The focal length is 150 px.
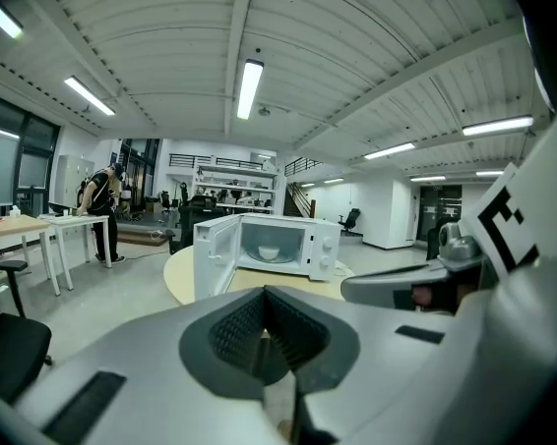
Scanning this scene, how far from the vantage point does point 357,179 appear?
5321mm

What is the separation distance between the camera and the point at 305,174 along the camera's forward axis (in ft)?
18.624

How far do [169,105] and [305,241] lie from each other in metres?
3.415

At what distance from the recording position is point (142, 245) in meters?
2.477

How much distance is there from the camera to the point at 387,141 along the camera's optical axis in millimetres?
2937

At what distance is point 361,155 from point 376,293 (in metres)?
5.126

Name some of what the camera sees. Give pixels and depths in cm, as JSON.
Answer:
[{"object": "bowl", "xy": [268, 252], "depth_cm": 70.7}]

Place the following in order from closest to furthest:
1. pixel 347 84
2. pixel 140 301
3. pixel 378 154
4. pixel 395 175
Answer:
pixel 140 301 < pixel 347 84 < pixel 378 154 < pixel 395 175

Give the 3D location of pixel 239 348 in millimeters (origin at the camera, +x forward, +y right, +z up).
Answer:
(75, -22, -78)

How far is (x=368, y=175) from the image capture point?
4.939 meters

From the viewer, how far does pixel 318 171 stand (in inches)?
220.85

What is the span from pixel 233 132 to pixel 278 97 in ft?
5.575

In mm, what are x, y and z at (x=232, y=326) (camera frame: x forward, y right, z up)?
(72, -24, -59)

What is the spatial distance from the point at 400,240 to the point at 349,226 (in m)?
1.894

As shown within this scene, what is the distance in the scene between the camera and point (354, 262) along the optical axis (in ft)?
10.537

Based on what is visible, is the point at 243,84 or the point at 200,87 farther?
the point at 200,87

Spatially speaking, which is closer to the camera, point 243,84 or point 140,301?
point 140,301

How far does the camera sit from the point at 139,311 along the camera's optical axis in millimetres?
972
